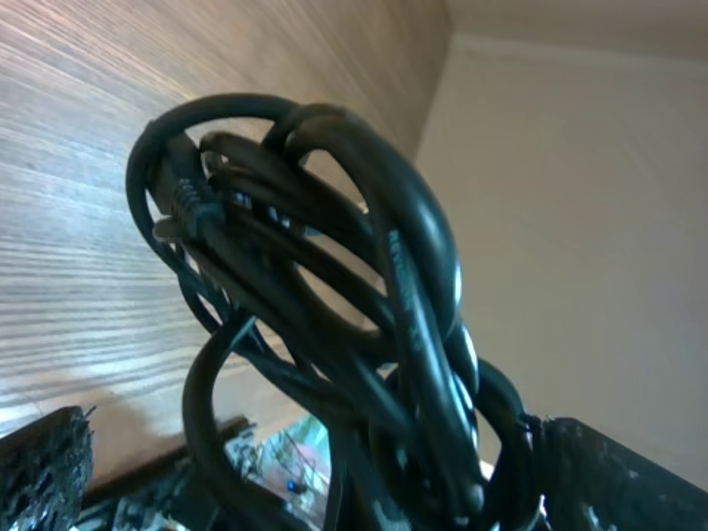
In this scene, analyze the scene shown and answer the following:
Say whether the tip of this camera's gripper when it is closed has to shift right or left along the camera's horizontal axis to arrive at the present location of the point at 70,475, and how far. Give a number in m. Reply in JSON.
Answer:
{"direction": "left", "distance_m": 0.046}

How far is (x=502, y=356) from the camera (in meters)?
0.91

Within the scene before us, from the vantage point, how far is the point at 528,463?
9.9cm

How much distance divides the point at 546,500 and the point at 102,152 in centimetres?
33.9

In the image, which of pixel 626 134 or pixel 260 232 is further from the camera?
pixel 626 134

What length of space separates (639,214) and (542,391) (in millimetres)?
348

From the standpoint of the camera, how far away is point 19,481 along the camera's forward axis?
0.233ft

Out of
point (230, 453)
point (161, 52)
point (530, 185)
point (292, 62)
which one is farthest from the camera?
point (530, 185)

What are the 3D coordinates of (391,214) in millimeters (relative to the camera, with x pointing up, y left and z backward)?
(9, -6, -84)

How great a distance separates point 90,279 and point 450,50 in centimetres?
85.4

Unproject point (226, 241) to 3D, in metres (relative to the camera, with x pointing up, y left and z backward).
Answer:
(0.005, 0.028, -0.103)

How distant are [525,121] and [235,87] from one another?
65.1 cm

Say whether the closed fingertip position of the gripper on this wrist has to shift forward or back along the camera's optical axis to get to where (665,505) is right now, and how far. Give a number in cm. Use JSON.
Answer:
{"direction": "back", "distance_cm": 2.8}

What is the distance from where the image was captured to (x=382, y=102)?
748mm

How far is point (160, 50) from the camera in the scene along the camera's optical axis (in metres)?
0.34

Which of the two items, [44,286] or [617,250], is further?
[617,250]

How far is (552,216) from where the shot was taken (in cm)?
88.6

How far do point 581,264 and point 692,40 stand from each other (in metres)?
0.38

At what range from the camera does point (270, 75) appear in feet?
1.55

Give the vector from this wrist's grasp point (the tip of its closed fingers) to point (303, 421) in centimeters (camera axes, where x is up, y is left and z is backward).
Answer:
(-24.4, 8.5, -75.5)

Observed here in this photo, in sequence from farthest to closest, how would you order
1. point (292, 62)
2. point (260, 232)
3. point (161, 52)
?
point (292, 62) → point (161, 52) → point (260, 232)

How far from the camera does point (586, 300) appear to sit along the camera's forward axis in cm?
85.9

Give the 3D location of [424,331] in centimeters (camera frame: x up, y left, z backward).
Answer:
(-1.2, -1.2, -8.7)

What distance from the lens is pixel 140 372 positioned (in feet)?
1.41

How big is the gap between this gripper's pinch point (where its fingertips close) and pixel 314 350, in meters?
0.02

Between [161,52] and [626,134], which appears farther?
[626,134]

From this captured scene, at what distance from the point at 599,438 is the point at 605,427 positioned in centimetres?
88.4
